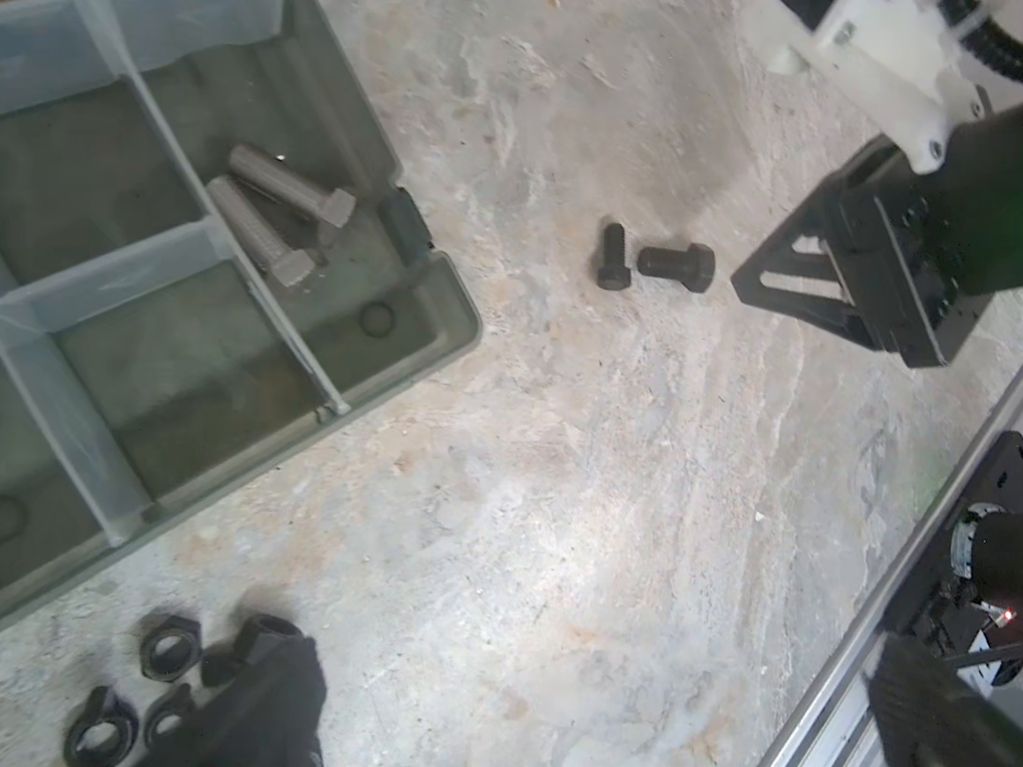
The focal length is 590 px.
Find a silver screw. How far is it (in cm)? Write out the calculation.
Position in the image: (282, 261)
Endpoints: (206, 186), (302, 279)
Apparent span = √((302 - 206)² + (279 - 186)²) = 134 px
True span ≈ 4.9 cm
Distance from the camera = focal length × true span / apparent span = 590 × 4.9 / 134 = 21.6 cm
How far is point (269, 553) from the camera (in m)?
0.24
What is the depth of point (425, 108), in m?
0.28
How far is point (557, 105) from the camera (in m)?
0.32
